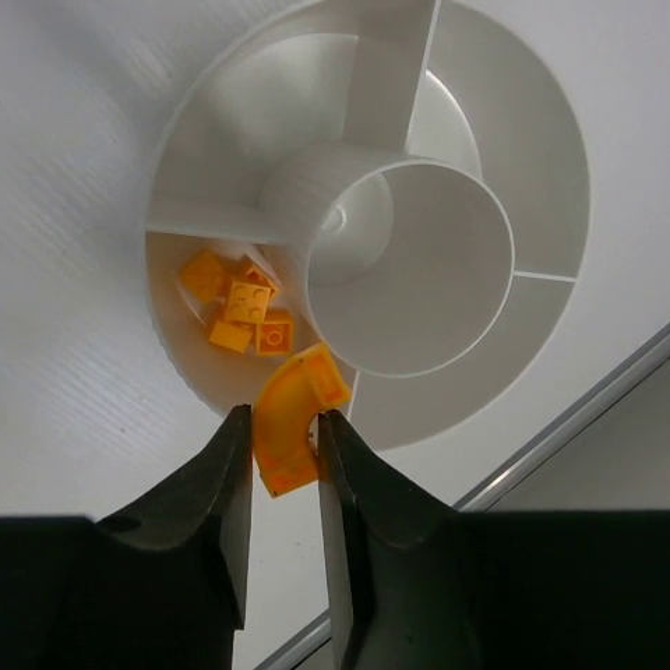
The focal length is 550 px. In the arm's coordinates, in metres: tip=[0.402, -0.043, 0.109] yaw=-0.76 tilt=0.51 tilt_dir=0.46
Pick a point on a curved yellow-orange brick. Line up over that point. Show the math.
Curved yellow-orange brick: at (293, 419)
Going straight down, the gripper lands at: (286, 421)
Offset right in the image ≈ 0.001 m
Offset up in the image ≈ 0.003 m
Image right, in the arm's axes = (cos(yaw), sin(yaw)) = (cos(-0.76), sin(-0.76)) = (0.725, -0.689)
Image up, in the arm's axes = (-sin(yaw), cos(yaw)) = (0.689, 0.725)
Move = offset right * image right + offset up * image up = 0.001 * (0.725, -0.689) + 0.003 * (0.689, 0.725) = (0.003, 0.001) m
New position = tip + move = (0.402, -0.043) + (0.003, 0.001) = (0.405, -0.042) m
Distance to move = sqrt(0.003^2 + 0.001^2) = 0.003 m
Lined up to begin with (within 0.02 m)? 0.003 < 0.02, so yes
